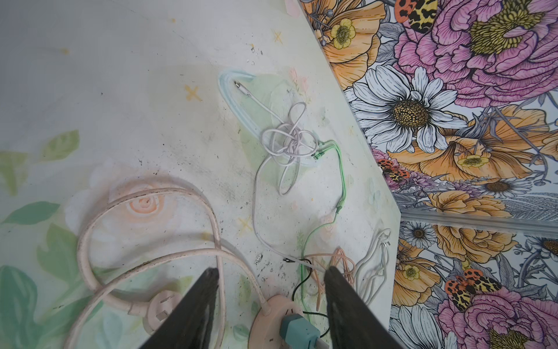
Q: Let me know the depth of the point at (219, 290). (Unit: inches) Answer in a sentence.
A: From the lens, the point at (219, 290) is about 10.3 in away.
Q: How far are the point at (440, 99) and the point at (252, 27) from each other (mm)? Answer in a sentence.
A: The 3D distance between the point at (440, 99) and the point at (252, 27) comes to 499 mm.
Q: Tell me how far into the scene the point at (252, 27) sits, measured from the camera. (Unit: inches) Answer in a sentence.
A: Measured from the camera, the point at (252, 27) is 12.9 in away.
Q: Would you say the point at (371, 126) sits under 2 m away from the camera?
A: Yes.
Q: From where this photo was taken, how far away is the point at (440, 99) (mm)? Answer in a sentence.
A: The point at (440, 99) lies at roughly 501 mm from the camera.
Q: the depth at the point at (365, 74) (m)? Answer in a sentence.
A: The camera sees the point at (365, 74) at a depth of 0.530 m.
